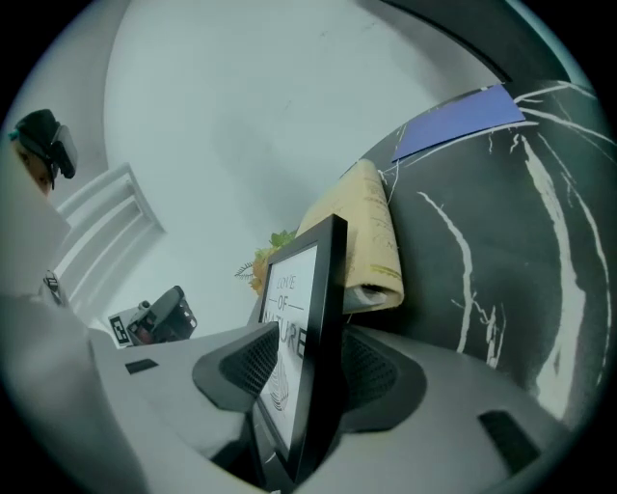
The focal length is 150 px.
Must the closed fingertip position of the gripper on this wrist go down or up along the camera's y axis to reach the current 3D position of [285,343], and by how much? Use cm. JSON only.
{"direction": "down", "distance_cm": 2.6}

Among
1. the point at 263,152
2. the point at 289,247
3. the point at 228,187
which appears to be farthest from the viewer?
the point at 228,187

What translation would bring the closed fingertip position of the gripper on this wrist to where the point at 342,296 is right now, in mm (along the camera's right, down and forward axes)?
(29, -21, -13)

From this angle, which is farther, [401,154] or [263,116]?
[263,116]

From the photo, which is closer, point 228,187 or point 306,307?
point 306,307

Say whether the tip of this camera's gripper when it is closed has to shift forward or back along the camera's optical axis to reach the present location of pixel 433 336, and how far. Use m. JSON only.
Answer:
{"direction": "back", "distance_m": 0.046}

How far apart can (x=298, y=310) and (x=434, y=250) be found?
11.3 centimetres

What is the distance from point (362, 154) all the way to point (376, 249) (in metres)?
0.502

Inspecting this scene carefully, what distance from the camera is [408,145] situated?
19.5 cm

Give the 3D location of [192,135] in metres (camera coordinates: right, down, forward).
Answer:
(-0.527, -0.509, 0.446)

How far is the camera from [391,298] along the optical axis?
3.21 inches

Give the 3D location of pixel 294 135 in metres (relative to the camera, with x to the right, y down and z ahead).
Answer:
(-0.054, -0.399, 0.435)

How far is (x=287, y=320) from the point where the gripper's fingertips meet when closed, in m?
0.016

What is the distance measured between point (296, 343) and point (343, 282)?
0.059m

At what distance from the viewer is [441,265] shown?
0.079m

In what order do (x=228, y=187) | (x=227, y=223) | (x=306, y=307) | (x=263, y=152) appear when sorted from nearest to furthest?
(x=306, y=307)
(x=263, y=152)
(x=228, y=187)
(x=227, y=223)

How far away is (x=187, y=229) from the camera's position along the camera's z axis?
0.890m

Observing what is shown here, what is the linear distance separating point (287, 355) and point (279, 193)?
611 millimetres

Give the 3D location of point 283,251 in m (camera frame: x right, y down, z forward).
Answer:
(-0.027, 0.002, 0.149)

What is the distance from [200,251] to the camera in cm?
101.5

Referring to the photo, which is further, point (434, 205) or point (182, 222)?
point (182, 222)

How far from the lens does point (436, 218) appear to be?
0.098 meters

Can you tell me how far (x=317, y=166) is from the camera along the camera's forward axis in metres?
0.500

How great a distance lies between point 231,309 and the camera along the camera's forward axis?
3.321ft

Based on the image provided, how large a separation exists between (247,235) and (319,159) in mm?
584

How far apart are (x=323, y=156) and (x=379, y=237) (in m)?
0.496

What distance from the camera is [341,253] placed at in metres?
0.099
